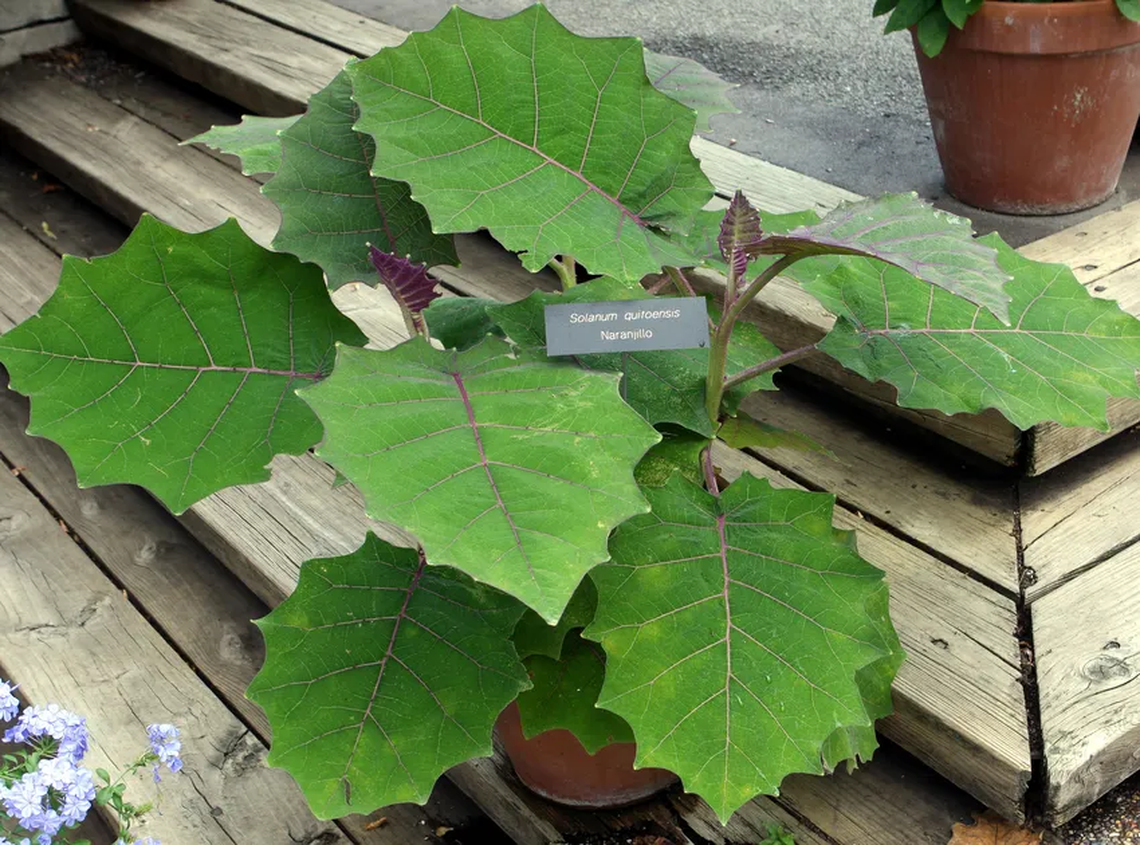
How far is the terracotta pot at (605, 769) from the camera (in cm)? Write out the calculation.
Opposite edges: (497, 720), (675, 782)
Physical size ≈ 22.1 cm
Size in the image = √((675 − 497)² + (782 − 720)²) = 188 px
Focal length ≈ 1120 px
Distance from the camera = focal length × physical size ÷ size in the image = 1120 × 22.1 ÷ 188 = 131.7 cm
